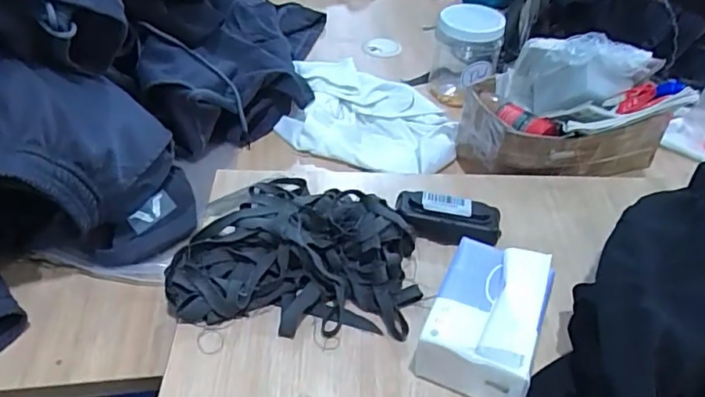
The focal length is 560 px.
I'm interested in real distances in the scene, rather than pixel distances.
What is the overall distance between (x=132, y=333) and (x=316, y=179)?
0.827 ft

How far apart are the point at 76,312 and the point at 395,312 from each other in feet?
1.00

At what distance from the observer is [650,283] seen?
1.395 feet

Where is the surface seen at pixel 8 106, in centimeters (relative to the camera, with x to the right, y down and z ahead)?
(-29.3, -7.8, 48.1)

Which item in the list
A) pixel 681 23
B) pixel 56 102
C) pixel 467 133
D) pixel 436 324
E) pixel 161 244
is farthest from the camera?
pixel 681 23

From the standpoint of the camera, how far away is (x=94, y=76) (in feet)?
1.88

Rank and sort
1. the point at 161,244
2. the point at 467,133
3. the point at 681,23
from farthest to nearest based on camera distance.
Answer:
1. the point at 681,23
2. the point at 467,133
3. the point at 161,244

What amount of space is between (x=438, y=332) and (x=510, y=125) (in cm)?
30.7

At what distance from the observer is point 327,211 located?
533mm

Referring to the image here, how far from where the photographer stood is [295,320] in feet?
1.62

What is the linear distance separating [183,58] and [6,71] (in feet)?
0.75

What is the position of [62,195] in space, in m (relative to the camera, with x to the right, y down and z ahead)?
(-0.256, -0.002, 0.499)

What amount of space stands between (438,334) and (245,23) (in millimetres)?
632

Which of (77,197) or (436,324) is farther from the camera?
(77,197)

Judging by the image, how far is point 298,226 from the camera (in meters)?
0.52

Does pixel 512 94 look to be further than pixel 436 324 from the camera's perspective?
Yes

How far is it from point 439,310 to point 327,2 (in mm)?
799

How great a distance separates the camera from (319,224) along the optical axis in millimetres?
526

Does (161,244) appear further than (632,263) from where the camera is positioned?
Yes

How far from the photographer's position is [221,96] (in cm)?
70.6

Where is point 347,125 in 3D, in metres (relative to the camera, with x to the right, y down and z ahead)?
(-0.007, -0.097, 0.749)

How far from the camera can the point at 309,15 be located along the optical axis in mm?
1000

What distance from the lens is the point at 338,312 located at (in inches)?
19.71
